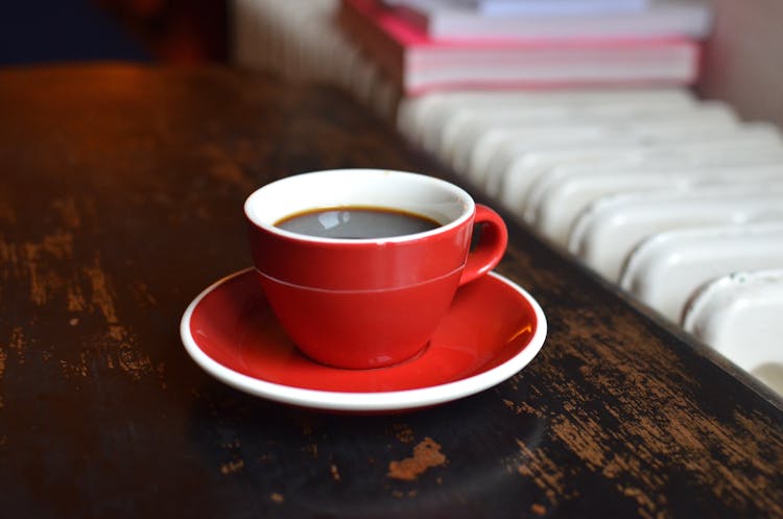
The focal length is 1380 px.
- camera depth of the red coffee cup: 53.2 centimetres
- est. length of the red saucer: 14.4 centimetres
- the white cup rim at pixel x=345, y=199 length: 9.6 centimetres
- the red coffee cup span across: 9.9 centimetres
